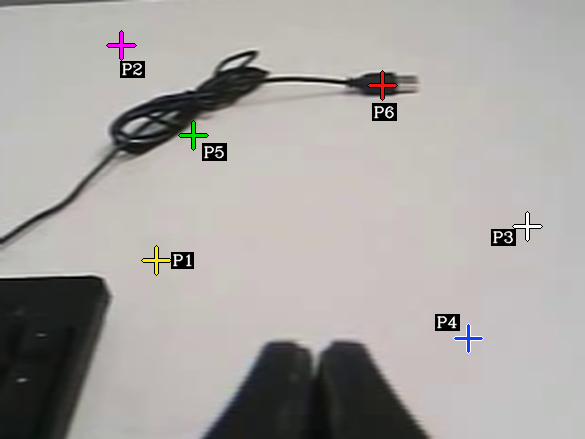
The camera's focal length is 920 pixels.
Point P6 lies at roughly 50 centimetres from the camera.
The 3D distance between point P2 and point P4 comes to 33 centimetres.
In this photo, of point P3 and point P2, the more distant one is point P2.
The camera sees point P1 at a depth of 39 centimetres.
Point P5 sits 48 centimetres from the camera.
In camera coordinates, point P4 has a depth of 34 centimetres.
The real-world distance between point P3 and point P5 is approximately 18 centimetres.
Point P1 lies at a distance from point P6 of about 18 centimetres.
